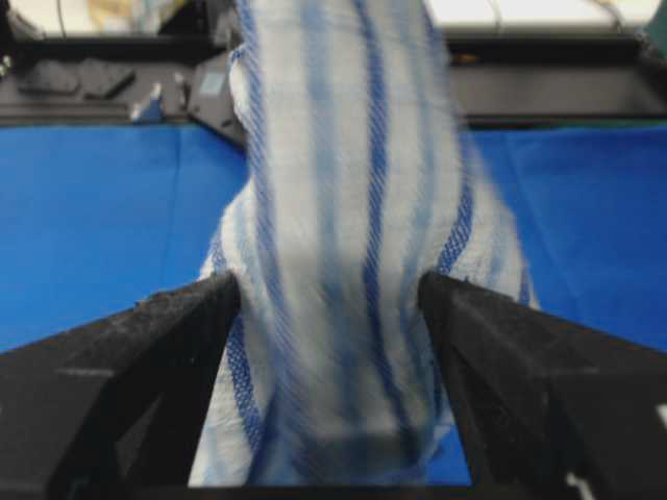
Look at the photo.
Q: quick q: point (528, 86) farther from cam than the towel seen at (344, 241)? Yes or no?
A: Yes.
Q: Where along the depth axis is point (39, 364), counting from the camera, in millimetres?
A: From where the picture was taken, point (39, 364) is about 85 millimetres away.
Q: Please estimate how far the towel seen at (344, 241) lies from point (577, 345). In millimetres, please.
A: distance from the towel seen at (344, 241) to point (577, 345) is roughly 59 millimetres
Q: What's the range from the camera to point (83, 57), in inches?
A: The distance between the lens and point (83, 57) is 27.9 inches.
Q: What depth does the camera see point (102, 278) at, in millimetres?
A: The distance between the lens and point (102, 278) is 459 millimetres.
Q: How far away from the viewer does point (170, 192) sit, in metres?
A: Point (170, 192) has a depth from the camera of 0.532 metres.
